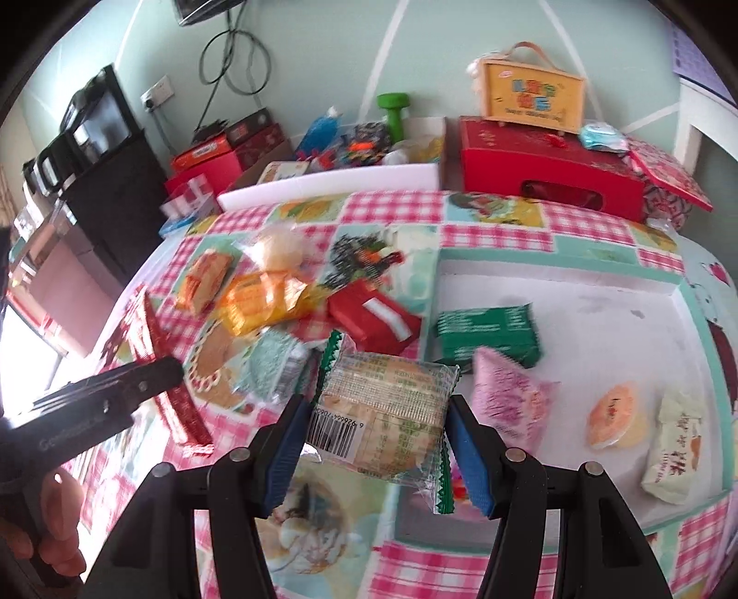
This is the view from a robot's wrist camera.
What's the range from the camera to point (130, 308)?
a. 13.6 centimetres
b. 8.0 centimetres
a
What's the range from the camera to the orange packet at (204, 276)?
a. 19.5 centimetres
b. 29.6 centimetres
b
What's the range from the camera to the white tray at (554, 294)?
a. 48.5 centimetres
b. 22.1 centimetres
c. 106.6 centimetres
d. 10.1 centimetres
b
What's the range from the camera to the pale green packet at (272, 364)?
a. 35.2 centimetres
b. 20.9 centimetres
b
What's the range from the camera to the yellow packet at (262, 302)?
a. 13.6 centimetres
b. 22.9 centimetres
b
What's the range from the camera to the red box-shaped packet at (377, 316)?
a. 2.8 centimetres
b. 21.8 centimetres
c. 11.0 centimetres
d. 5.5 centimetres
b
